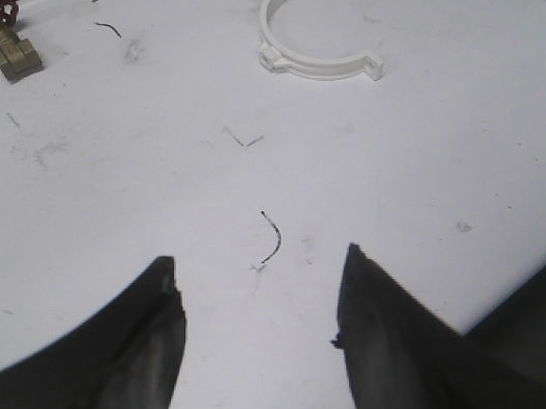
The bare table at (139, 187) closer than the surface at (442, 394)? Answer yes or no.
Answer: No
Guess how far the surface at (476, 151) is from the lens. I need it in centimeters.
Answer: About 41.3 cm
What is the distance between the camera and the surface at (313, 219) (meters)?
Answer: About 0.384 m
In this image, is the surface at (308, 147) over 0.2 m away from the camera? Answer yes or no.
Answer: Yes
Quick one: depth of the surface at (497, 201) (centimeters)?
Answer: About 39.1 cm
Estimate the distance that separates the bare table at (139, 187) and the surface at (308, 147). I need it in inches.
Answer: About 5.5 in
